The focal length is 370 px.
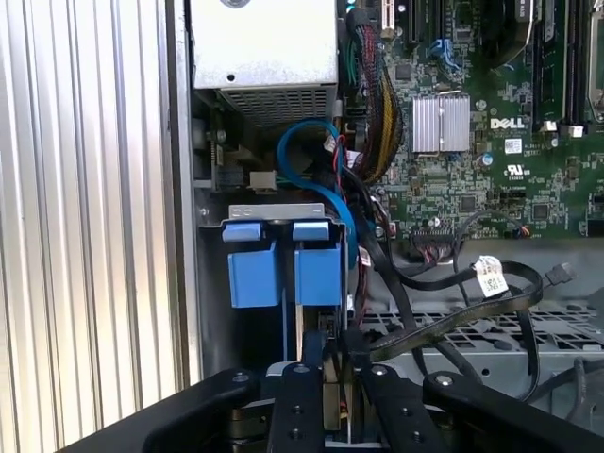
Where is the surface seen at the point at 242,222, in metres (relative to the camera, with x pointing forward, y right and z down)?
(0.174, -0.028, -0.004)

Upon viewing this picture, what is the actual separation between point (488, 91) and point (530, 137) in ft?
0.163

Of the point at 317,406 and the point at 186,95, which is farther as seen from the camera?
the point at 186,95

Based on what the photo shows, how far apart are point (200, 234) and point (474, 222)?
0.739 ft

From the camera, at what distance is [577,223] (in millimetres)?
297

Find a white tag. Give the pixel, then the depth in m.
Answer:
(491, 276), 0.195 m

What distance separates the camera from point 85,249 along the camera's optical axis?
1.111 ft

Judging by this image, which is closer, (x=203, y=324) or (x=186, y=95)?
(x=186, y=95)

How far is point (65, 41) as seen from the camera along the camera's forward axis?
0.325 m

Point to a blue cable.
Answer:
[282, 152]

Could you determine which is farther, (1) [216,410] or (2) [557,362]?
(2) [557,362]

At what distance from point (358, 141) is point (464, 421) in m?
0.202

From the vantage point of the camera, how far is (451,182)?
11.71 inches

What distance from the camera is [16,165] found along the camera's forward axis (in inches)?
13.18

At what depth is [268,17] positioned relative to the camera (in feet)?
0.514

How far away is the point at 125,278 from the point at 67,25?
229 mm

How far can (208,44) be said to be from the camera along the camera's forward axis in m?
0.158

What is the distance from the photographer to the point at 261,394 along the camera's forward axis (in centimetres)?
10.7

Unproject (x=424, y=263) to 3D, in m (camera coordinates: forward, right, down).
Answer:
(0.296, 0.096, 0.026)
